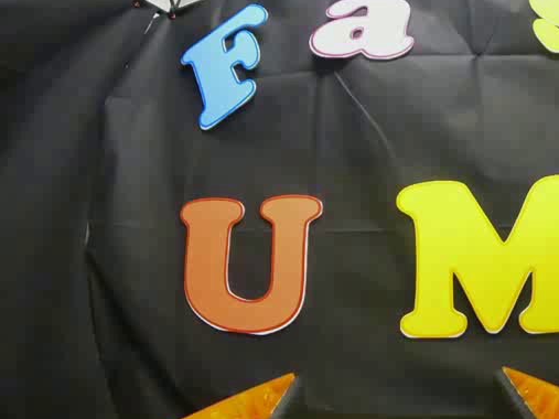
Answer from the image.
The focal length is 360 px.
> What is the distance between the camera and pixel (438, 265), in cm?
47.8 centimeters or so.
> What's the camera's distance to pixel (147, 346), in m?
The depth is 0.660 meters.
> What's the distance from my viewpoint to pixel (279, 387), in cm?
Pixel (279, 387) sits about 13.1 centimeters away.
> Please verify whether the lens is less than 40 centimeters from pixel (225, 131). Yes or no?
no
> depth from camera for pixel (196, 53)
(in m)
Its depth is about 0.685 meters.
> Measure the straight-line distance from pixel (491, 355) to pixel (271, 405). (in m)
Looks like 0.478 meters.
